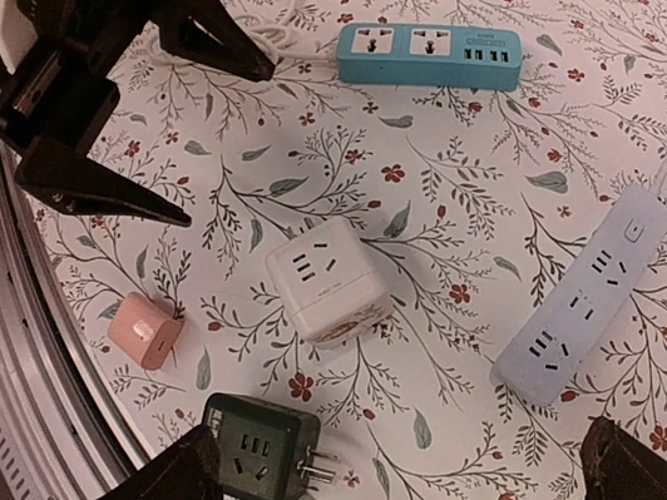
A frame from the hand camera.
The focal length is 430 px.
Pick the one closer to the gripper's fingertips: the white plug @ column 331, row 287 or the adapter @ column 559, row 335? the white plug
The pink plug @ column 144, row 331 is fixed in place; which horizontal direction should the adapter be shifted to reach it? left
